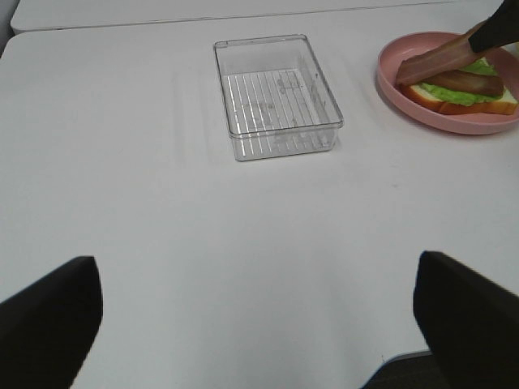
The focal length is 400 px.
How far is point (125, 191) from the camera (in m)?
0.447
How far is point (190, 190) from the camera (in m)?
0.450
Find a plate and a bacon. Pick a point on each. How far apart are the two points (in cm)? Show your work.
Plate: at (406, 46), depth ≈ 61.1 cm
Bacon: at (456, 80), depth ≈ 52.5 cm
Gap across the image ≈ 8.0 cm
Depth gap = 61.1 - 52.5 = 8.6 cm
Straight-line distance = √(gap across the image² + depth gap²) = √(8.0² + 8.6²) = 11.7 cm
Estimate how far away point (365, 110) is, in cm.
54.2
